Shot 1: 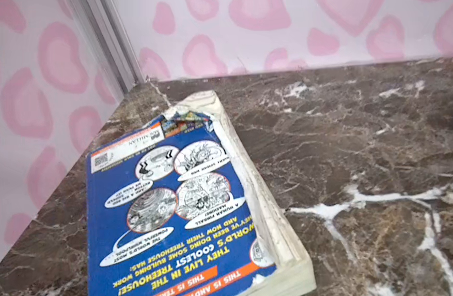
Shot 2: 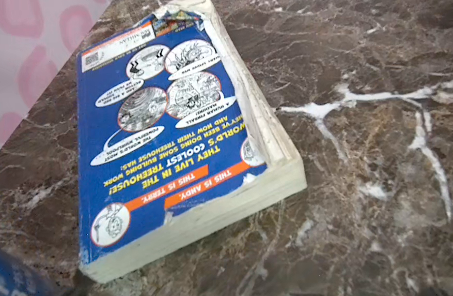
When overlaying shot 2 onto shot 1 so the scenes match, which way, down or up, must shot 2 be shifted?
Down
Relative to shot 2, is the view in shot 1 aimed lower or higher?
Higher
